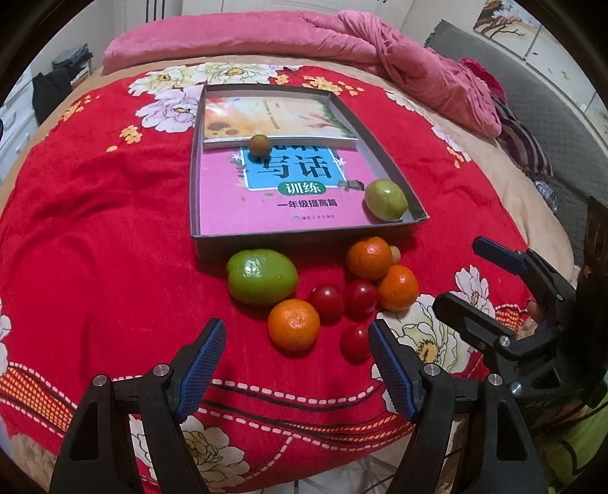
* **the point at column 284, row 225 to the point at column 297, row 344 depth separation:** 5 centimetres
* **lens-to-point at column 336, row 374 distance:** 17 centimetres
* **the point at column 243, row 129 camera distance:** 25 centimetres
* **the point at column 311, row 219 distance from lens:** 22 centimetres
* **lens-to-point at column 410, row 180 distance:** 29 centimetres
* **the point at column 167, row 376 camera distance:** 7 centimetres
